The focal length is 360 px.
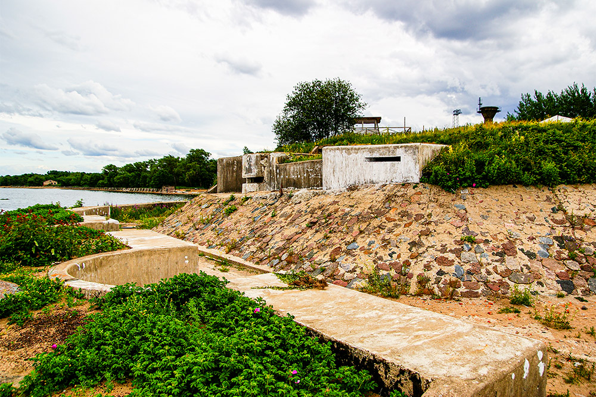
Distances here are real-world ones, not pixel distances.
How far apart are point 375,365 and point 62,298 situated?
293 cm

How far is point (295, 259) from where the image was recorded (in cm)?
733

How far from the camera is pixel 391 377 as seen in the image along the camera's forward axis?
2324mm

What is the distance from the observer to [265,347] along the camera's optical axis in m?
2.50

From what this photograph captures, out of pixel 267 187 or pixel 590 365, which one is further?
pixel 267 187

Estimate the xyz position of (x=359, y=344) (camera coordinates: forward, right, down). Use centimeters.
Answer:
(262, 44, 105)

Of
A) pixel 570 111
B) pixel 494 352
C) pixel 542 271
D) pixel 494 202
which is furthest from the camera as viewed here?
pixel 570 111

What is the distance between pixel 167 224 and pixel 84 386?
38.6ft

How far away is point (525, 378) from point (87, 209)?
13.1m

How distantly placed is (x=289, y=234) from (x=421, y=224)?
2.94m

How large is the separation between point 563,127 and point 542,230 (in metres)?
3.62

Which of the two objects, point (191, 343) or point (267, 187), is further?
point (267, 187)

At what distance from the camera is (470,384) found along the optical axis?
2.09 metres

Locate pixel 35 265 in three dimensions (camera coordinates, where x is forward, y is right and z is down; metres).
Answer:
(4.40, -3.17, 0.81)

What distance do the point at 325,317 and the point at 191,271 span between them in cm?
296

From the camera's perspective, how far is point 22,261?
176 inches

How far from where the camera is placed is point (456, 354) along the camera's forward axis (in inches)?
96.4

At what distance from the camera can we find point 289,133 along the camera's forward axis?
93.0 feet

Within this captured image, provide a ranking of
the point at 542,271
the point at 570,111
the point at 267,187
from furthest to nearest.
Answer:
the point at 570,111 → the point at 267,187 → the point at 542,271

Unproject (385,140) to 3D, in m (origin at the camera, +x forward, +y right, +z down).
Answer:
(11.40, 2.73, -1.81)

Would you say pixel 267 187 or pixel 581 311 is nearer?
pixel 581 311

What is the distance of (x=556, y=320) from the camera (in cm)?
448

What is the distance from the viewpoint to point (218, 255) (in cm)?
871
